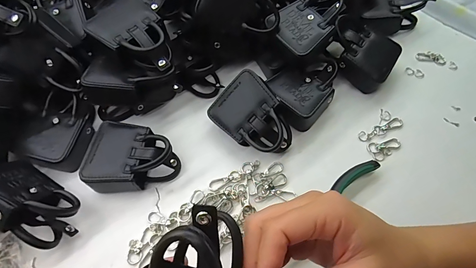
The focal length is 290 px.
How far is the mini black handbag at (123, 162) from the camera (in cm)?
33.0
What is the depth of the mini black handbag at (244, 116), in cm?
34.6
